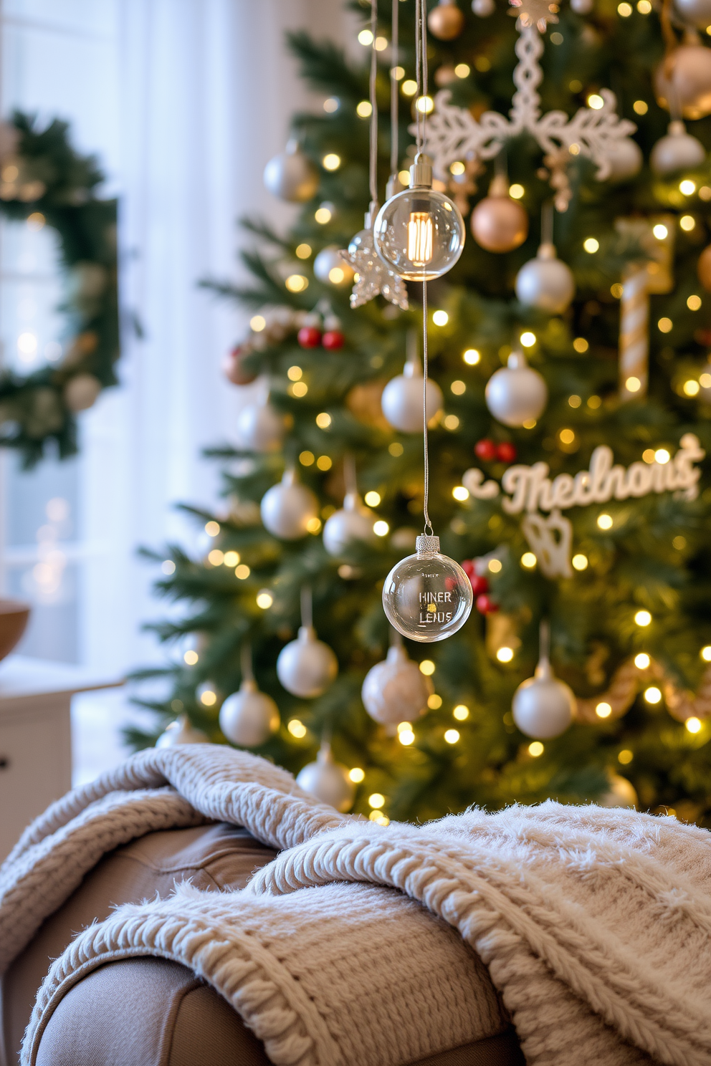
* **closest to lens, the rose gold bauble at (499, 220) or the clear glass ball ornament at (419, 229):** The clear glass ball ornament
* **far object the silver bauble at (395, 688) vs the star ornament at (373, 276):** The silver bauble
